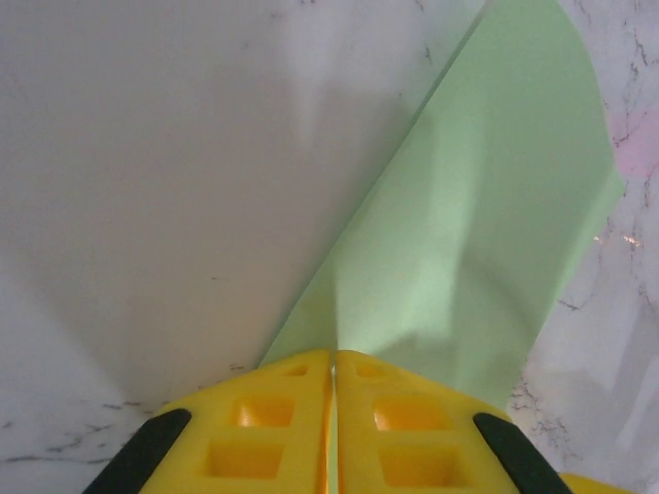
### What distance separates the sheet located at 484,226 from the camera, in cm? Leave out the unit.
11.2

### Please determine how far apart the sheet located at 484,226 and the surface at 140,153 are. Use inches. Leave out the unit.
3.5

